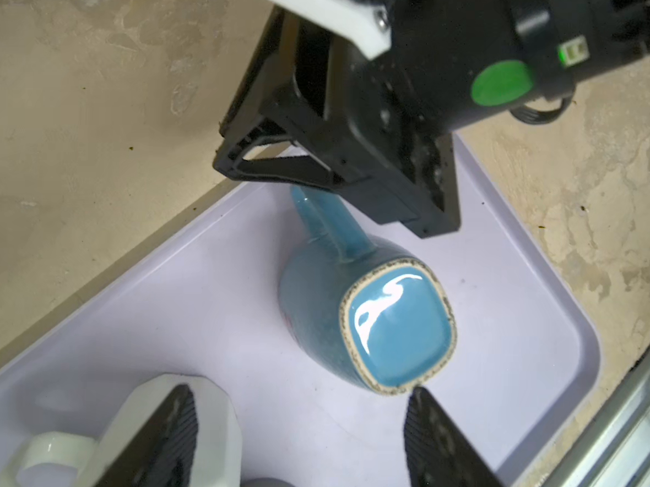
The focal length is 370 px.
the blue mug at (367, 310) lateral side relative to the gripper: Right
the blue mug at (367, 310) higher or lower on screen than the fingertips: Higher
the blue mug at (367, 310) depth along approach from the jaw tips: 2.0 inches
